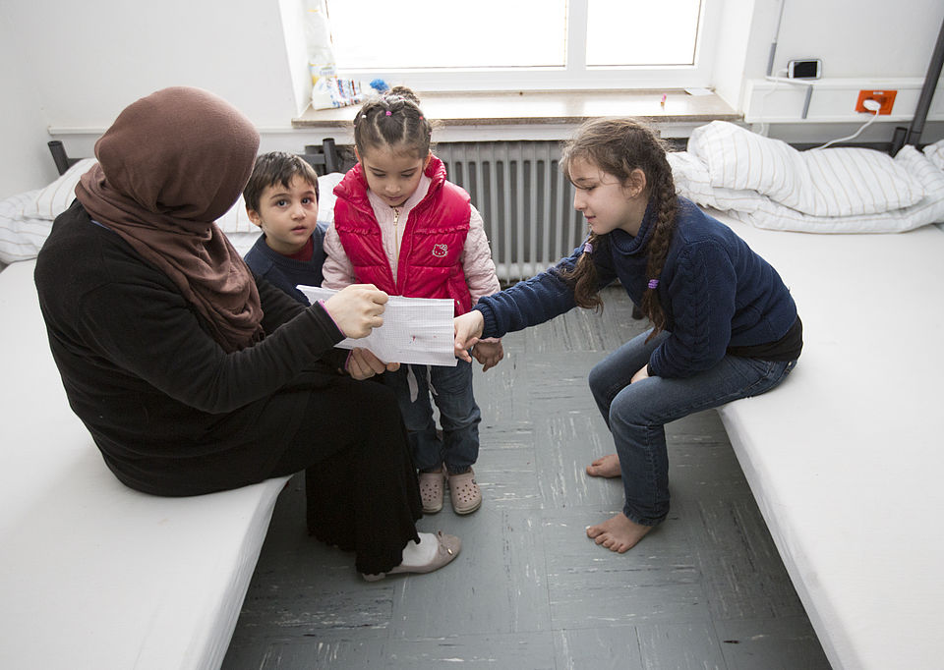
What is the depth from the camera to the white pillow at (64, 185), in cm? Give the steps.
Edge pixels: (28, 217), (96, 159)
Real size parallel to the image plane ≈ 31.8 cm
Size in the image = √((96 − 28)² + (217 − 159)²) = 89 px
Focal length ≈ 650 px
Depth = focal length × real size ÷ size in the image = 650 × 31.8 ÷ 89 = 232.2 cm
